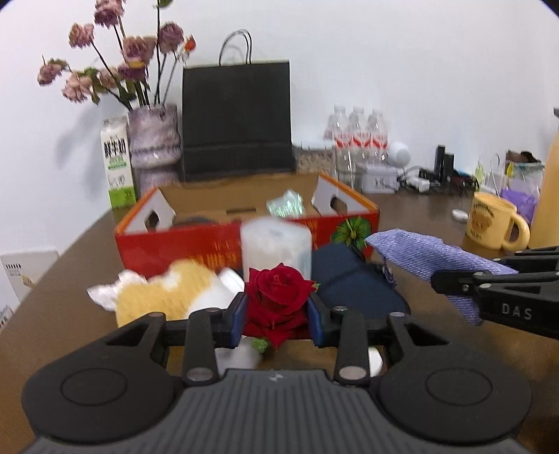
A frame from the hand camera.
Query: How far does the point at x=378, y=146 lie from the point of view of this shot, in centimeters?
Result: 68.6
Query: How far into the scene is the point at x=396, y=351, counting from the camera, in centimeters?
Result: 7.4
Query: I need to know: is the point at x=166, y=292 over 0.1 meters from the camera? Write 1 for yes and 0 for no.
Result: 1
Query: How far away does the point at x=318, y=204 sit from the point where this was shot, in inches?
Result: 19.9
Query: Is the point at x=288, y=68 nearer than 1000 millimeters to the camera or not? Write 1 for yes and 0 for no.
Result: 1
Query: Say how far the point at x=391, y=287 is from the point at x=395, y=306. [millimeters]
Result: 26
